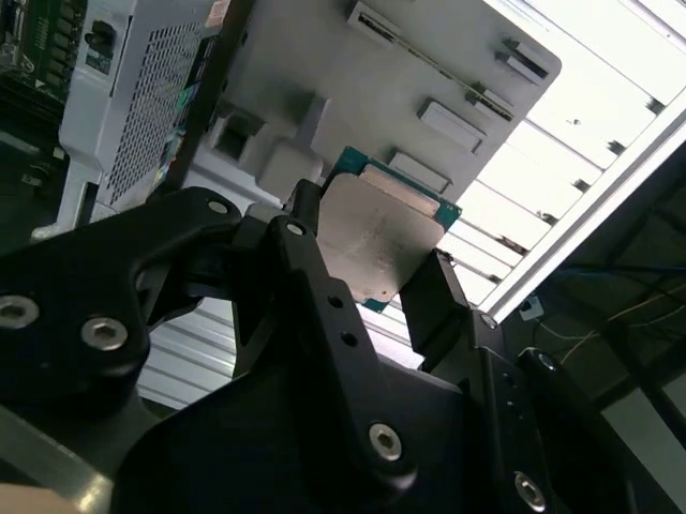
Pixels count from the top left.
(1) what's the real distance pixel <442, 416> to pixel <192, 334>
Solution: Close to 17.9 in.
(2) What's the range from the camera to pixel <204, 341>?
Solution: 19.4 in, roughly.
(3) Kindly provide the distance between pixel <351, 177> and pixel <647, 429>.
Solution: Best guess: 76.7 in.
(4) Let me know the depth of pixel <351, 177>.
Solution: That's 5.2 in.
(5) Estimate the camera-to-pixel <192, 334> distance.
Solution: About 19.2 in.
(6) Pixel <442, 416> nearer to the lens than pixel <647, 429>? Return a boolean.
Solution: True
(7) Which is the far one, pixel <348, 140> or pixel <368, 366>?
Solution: Probably pixel <348, 140>.
